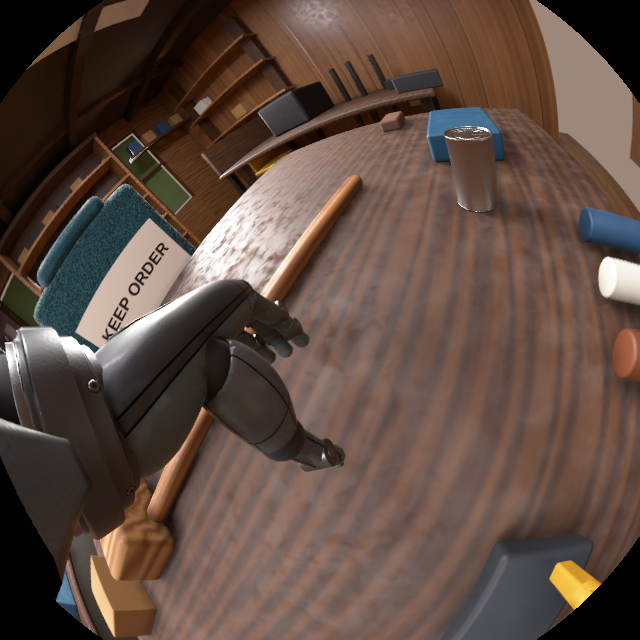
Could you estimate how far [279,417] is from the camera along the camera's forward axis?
0.306ft

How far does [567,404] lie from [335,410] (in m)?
0.261

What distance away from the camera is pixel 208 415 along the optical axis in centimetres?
31.1

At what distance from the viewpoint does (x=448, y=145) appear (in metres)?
0.237

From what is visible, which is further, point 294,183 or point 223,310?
point 294,183

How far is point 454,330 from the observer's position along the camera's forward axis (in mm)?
232

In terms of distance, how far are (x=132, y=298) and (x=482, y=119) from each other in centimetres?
123.9

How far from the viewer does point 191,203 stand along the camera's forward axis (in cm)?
325.6

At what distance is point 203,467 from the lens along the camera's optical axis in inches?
11.51

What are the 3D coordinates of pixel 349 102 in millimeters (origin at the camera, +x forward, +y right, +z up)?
(1480, 274, 2020)

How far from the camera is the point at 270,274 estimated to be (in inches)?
18.54

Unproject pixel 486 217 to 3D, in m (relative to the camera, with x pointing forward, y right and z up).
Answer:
(0.281, 0.266, 0.164)

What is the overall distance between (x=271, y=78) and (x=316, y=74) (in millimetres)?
547

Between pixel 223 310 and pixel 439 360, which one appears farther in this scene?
pixel 439 360

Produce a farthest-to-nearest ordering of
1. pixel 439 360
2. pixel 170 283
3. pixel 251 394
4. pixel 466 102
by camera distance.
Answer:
pixel 466 102, pixel 170 283, pixel 439 360, pixel 251 394

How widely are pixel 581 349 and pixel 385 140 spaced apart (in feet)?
2.761

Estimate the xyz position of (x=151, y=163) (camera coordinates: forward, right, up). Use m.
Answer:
(2.560, -2.845, 2.643)

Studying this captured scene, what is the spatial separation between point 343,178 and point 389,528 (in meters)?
0.738

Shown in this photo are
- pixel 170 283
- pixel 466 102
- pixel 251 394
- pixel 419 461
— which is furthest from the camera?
pixel 466 102

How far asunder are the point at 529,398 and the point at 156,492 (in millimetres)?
552

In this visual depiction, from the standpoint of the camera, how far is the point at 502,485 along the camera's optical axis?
0.126 meters

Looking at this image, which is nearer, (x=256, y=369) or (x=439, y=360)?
(x=256, y=369)

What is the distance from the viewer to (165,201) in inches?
117.33
